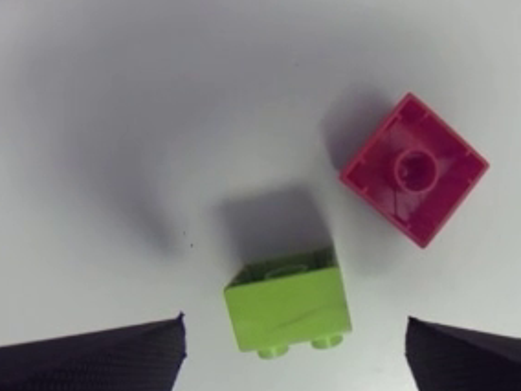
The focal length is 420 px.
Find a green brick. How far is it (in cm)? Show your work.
Location: (287, 290)
Endpoints: (230, 317), (343, 294)
Size in the image = √((343 − 230)² + (317 − 294)²) = 115 px
True size ≈ 3.1 cm
Depth = focal length × true size ÷ size in the image = 420 × 3.1 ÷ 115 = 11.3 cm
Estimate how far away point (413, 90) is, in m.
0.131
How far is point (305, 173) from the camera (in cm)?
13.5
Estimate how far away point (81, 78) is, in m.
0.134
